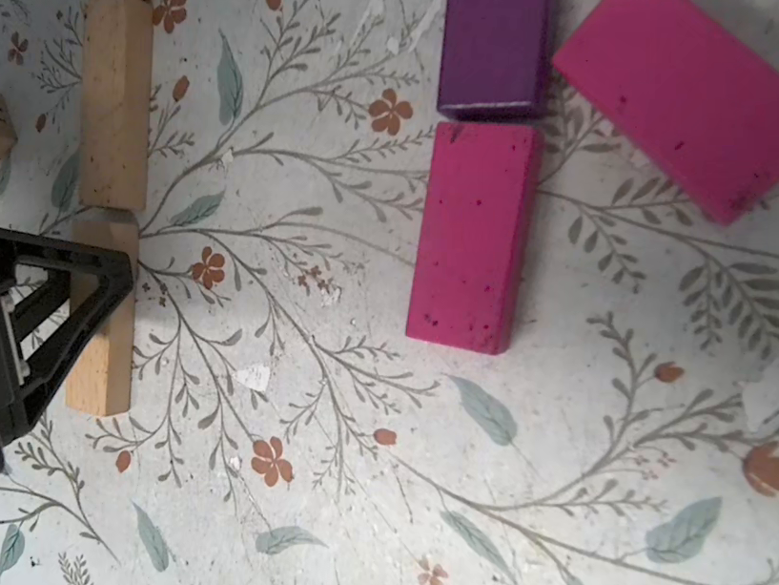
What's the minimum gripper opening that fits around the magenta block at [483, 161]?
about 29 millimeters
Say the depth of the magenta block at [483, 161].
about 182 millimeters
